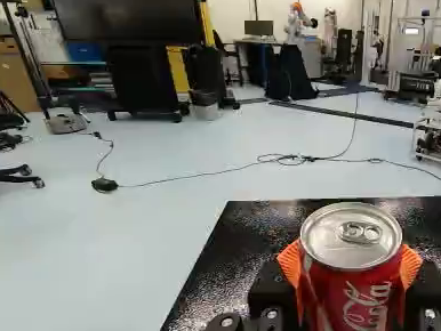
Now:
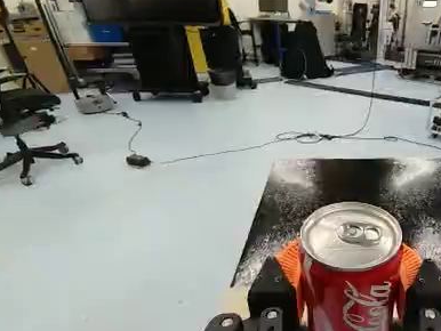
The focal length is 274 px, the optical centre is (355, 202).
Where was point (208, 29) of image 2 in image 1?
[190, 49]
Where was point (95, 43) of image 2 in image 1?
[71, 62]
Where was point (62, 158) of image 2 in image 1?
[22, 181]
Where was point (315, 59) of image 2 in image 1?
[301, 81]
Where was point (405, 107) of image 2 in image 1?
[389, 129]
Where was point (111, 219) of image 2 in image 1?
[67, 251]
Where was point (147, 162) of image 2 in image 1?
[114, 186]
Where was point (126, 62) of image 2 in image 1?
[103, 81]
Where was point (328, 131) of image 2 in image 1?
[311, 153]
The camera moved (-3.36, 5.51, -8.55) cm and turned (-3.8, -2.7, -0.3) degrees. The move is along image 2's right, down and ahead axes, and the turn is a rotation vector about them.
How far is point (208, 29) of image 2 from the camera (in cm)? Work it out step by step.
In image 1: (190, 49)
Lens distortion: small
Without the rotation = (190, 49) rotated by (3.8, 2.7, 0.3) degrees = (202, 28)
Parallax in x = 202 - 208 = -6 px, too small to triangulate
Estimated depth ≈ 391.1 cm
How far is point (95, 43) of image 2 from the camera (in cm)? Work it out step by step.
In image 1: (71, 62)
Lens distortion: too large to triangulate
Estimated depth ≈ 382.8 cm
